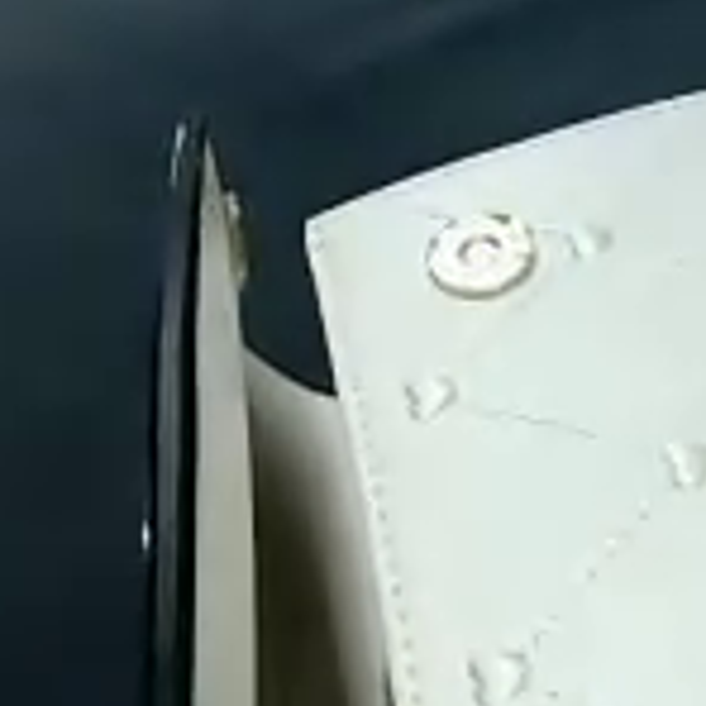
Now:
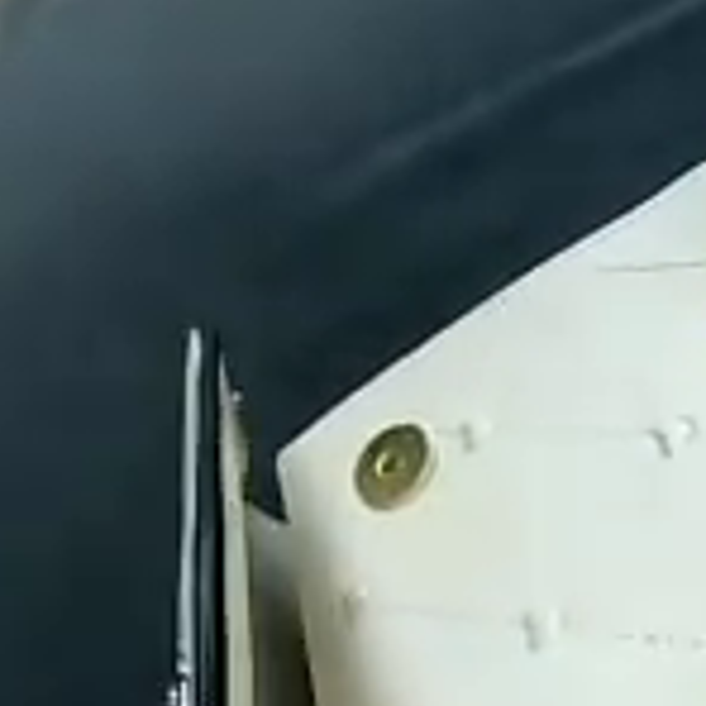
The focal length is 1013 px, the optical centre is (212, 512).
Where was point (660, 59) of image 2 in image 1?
out of view
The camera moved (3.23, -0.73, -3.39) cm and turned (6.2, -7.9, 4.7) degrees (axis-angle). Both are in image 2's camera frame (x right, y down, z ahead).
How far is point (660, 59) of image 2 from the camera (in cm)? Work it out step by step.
Same point in image 1: out of view, so can't triangulate
Depth by eye ~ 29.8 cm
